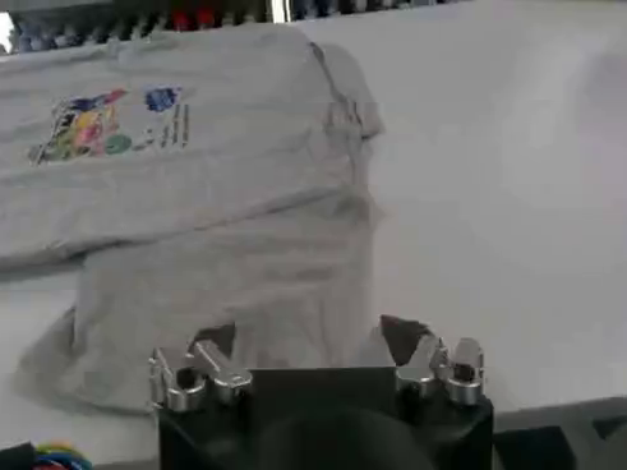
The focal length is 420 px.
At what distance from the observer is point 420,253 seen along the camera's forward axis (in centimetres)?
27.9

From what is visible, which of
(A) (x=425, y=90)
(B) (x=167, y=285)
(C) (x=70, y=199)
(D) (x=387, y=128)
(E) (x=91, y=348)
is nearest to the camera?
(E) (x=91, y=348)

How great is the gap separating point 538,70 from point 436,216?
28.0 cm

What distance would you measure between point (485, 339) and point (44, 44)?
1537 mm

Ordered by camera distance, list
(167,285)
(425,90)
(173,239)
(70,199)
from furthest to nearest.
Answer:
(425,90)
(70,199)
(173,239)
(167,285)

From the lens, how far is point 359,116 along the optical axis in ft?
1.346

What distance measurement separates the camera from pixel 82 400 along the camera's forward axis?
0.216 meters

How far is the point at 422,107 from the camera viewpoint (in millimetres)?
420

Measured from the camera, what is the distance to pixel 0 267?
28.1cm

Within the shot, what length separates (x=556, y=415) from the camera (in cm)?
20.6

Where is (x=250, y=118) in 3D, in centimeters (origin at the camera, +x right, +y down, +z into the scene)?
(-6.2, -11.4, 41.5)

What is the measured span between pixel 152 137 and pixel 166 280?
19.0 centimetres

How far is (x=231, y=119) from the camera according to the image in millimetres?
415

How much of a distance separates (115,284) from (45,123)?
28.0 centimetres

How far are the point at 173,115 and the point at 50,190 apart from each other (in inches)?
5.56

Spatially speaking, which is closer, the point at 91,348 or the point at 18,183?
the point at 91,348

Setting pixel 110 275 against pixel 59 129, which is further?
pixel 59 129

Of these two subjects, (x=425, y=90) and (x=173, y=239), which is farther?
(x=425, y=90)

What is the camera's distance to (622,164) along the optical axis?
336 mm

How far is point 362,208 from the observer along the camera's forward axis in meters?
0.312

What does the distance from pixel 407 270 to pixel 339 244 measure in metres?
0.049

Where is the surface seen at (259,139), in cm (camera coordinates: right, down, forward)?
(-4.9, -8.6, 38.6)

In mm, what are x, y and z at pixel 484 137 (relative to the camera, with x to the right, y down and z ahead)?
(150, -86, 377)
